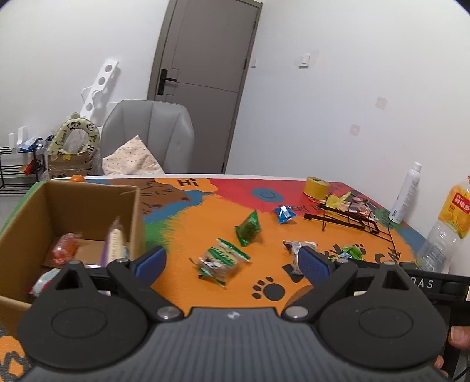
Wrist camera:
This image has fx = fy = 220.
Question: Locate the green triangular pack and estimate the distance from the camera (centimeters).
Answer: (249, 228), 38.6 centimetres

